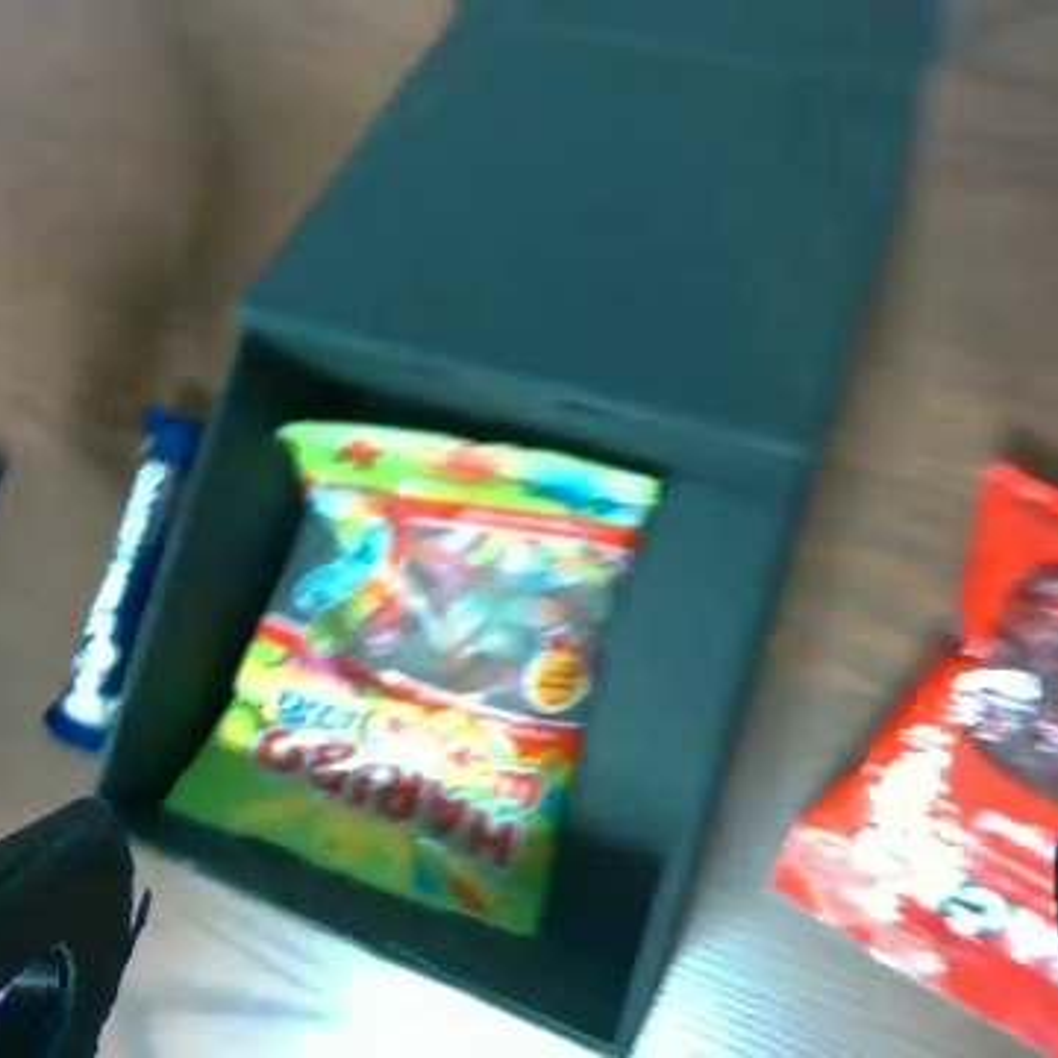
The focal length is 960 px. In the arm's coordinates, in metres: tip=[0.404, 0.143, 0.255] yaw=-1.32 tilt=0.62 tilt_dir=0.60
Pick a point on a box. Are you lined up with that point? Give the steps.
Box: pixel (571, 274)
Spot straight below the gripper: (753, 727)
Error right in the image ≈ -0.053 m
Error up in the image ≈ 0.152 m
Image right, in the arm's axes = (cos(yaw), sin(yaw)) = (cos(-1.32), sin(-1.32)) = (0.248, -0.969)
Image up, in the arm's axes = (-sin(yaw), cos(yaw)) = (0.969, 0.248)
Move = error right × image right + error up × image up = -0.053 × (0.248, -0.969) + 0.152 × (0.969, 0.248) = (0.134, 0.089) m
Goal = tip + move = (0.404, 0.143) + (0.134, 0.089) = (0.538, 0.232) m
Distance to move = √(0.134² + 0.089²) = 0.161 m
Lined up (within 0.02 m)? 0.161 ≥ 0.02, so no
